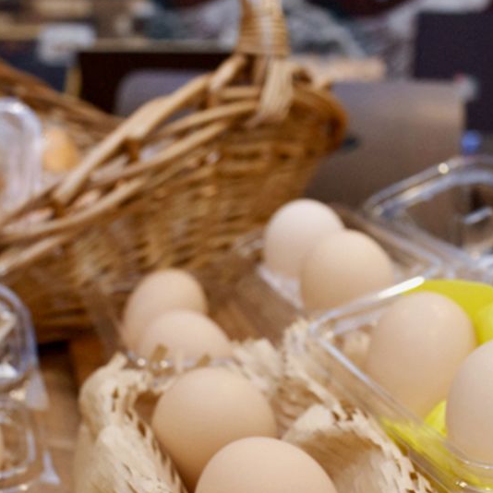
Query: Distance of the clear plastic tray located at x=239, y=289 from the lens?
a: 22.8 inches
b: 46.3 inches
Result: a: 22.8 inches
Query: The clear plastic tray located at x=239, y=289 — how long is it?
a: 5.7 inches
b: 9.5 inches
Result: a: 5.7 inches
